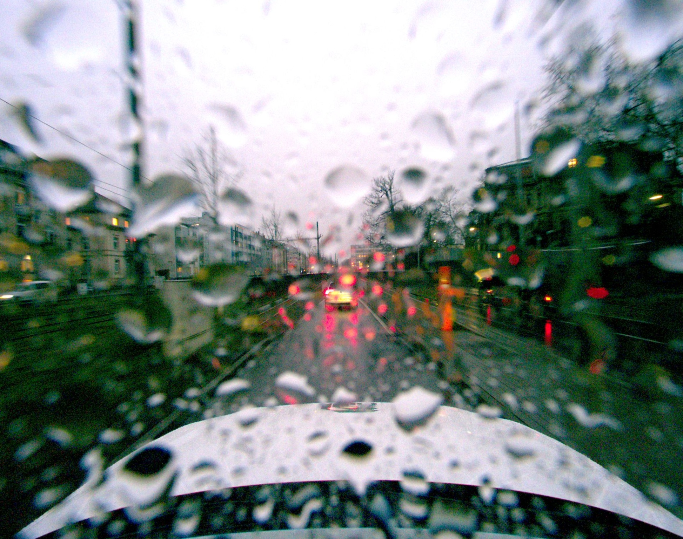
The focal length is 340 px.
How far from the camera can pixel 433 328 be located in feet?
29.3

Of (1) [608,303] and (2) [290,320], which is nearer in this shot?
(2) [290,320]

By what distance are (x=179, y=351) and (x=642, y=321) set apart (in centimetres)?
1138

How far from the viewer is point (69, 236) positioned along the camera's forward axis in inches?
2106

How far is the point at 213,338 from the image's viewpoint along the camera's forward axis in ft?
24.1

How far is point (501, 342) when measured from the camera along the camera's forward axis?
617 centimetres

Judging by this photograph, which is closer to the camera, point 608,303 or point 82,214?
point 608,303

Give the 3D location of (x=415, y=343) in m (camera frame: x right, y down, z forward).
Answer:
(1.66, 1.64, 7.62)

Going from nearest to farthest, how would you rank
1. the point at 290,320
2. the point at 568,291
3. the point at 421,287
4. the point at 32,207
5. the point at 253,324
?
1. the point at 253,324
2. the point at 290,320
3. the point at 421,287
4. the point at 568,291
5. the point at 32,207

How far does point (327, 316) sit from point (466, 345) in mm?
10632

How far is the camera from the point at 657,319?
899cm

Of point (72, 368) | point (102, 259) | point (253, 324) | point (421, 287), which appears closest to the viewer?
point (72, 368)

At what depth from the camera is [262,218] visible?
813 inches

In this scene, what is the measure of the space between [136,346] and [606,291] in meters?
17.2

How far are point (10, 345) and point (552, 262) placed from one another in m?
21.8

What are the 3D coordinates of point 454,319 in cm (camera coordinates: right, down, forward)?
(295, 130, 884)

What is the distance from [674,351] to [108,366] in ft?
32.0

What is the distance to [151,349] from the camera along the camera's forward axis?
6970 millimetres

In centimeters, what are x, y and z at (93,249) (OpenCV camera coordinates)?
(-3880, -303, 5355)

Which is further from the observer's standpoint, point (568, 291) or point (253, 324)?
point (568, 291)

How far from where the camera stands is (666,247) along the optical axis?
38.0 ft

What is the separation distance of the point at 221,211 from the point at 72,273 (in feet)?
189

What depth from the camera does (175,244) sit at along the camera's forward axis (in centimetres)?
7497
